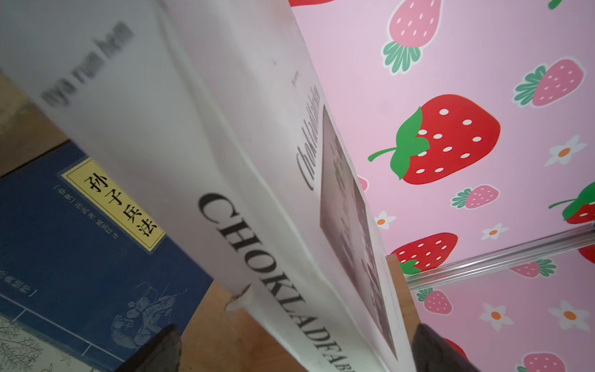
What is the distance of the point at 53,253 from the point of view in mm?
179

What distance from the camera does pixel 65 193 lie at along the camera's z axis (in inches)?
7.65

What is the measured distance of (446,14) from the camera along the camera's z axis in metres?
0.319

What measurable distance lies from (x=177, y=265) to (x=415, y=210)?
0.490 metres

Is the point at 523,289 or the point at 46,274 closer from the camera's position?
the point at 46,274

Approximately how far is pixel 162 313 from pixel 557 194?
768 mm

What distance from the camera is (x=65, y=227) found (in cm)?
18.9

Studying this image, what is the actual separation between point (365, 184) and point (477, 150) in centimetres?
20.8

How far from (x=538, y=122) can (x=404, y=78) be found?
0.263 metres

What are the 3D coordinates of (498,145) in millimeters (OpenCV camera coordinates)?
(368, -68, 437)

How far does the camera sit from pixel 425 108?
0.392 metres

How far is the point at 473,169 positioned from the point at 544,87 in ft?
0.491

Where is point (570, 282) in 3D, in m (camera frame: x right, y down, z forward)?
(0.649, 0.214, 0.546)

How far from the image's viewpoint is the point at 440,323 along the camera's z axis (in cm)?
61.3

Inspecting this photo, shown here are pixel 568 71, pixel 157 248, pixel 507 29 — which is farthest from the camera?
pixel 568 71

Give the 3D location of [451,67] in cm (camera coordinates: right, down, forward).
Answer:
(22.4, -16.1, 35.5)

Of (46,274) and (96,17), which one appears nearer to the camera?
(96,17)

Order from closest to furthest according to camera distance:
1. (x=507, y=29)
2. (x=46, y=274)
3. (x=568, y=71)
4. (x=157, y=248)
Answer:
(x=46, y=274) < (x=157, y=248) < (x=507, y=29) < (x=568, y=71)

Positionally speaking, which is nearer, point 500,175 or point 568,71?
point 568,71

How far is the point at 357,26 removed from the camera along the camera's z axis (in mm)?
322

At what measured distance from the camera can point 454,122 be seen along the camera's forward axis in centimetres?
40.8

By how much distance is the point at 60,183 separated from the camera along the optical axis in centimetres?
19.4

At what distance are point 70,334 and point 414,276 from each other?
760 millimetres
